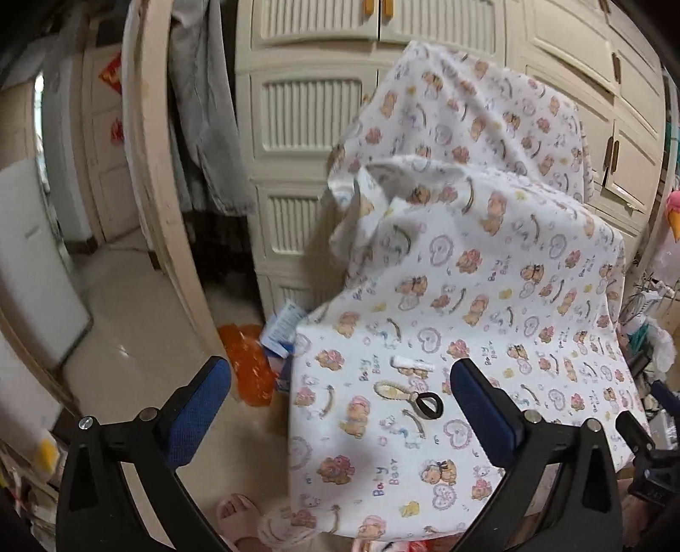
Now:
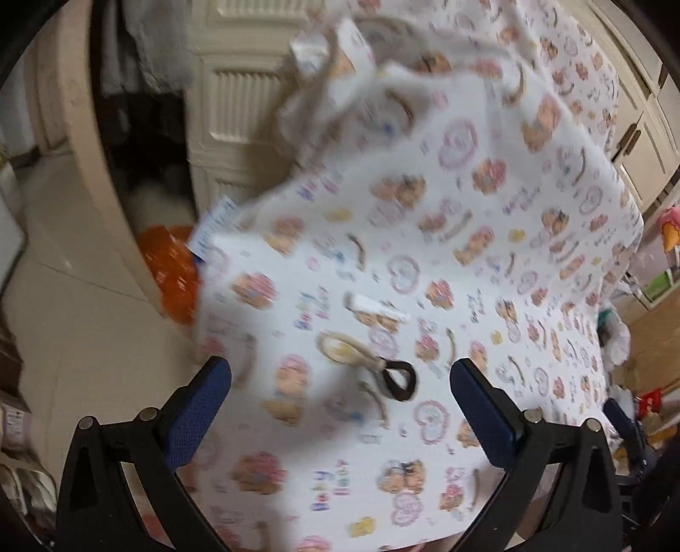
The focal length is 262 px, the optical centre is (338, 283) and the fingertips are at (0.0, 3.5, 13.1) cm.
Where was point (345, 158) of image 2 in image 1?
[377, 270]
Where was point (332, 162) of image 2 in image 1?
[370, 274]
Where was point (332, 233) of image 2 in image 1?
[377, 319]
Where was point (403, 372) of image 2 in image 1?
[431, 400]
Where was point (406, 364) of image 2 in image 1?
[432, 394]
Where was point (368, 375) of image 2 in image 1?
[409, 405]
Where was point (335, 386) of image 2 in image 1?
[386, 413]
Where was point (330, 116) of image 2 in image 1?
[364, 243]
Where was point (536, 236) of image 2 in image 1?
[522, 289]
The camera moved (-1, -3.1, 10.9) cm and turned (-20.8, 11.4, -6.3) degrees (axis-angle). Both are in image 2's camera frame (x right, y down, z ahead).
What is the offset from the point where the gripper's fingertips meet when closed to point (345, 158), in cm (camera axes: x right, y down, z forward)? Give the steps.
In image 1: (377, 270)
Lens distortion: too large to triangulate
Estimated depth ≈ 15.2 cm
Right of the camera ≈ 0.5 cm
Down from the camera ≈ -7.9 cm
From the fingertips = (right, down, depth) − fingertips = (0.5, -7.9, 15.2) − (0.0, 3.5, 13.1) = (0.5, -11.4, 2.1) cm
Would the fingertips close on that exact spot? no
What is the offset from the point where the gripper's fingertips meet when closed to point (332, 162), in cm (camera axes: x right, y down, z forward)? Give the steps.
In image 1: (370, 274)
Lens distortion: too large to triangulate
Estimated depth ≈ 16.3 cm
Right of the camera ≈ -0.4 cm
Down from the camera ≈ -8.2 cm
From the fingertips = (right, down, depth) − fingertips = (-0.4, -8.2, 16.3) − (0.0, 3.5, 13.1) = (-0.4, -11.7, 3.2) cm
Would the fingertips close on that exact spot? no
